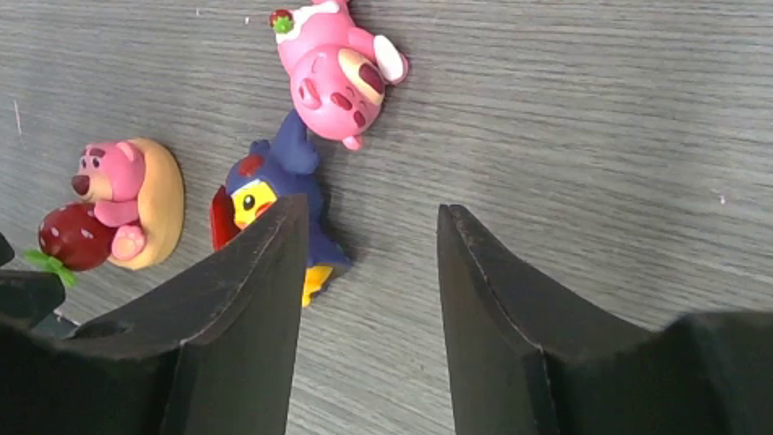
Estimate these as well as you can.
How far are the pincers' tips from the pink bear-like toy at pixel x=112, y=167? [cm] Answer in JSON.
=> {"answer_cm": 17.9}
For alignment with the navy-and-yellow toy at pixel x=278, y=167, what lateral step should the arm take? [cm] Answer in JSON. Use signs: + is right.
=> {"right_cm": -3.5}
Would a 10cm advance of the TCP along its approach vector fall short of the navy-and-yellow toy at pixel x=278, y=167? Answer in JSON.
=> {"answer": false}
